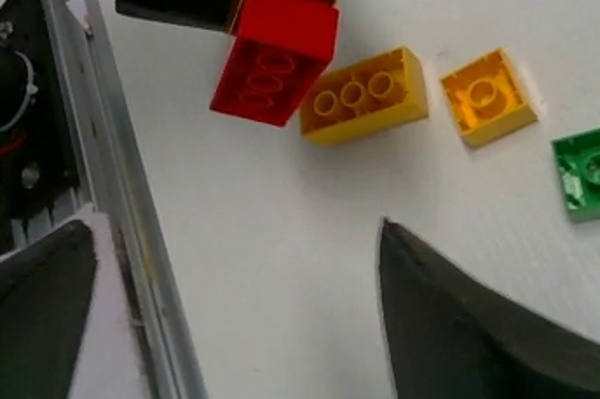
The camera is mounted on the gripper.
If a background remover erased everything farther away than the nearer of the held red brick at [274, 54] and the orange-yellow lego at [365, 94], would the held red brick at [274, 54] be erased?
No.
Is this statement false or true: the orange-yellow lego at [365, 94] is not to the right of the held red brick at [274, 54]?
False.
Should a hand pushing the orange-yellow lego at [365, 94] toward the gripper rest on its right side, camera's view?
Yes.
